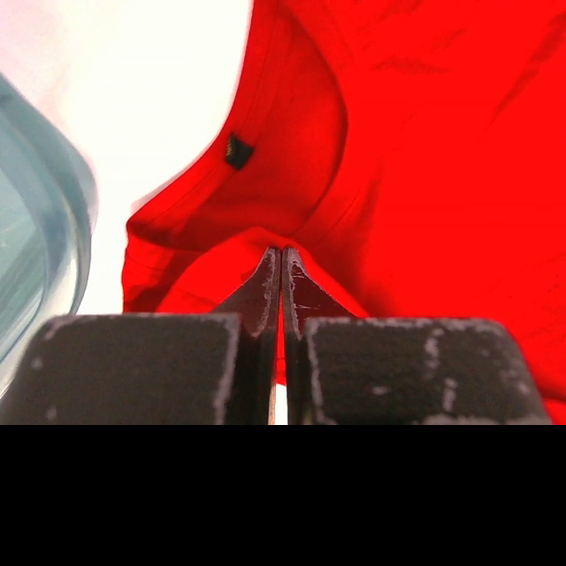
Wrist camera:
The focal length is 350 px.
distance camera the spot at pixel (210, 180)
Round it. The depth is 22 cm.
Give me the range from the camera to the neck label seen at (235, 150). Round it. 21 cm from the camera.
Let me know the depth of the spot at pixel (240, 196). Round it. 22 cm, roughly.
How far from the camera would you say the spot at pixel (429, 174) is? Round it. 22 cm or so.
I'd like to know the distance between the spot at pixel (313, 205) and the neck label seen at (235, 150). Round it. Close to 6 cm.
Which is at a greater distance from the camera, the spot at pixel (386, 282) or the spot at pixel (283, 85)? The spot at pixel (386, 282), I'd say.
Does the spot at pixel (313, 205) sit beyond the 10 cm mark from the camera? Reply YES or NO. YES
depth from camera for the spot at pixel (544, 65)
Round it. 19 cm from the camera.
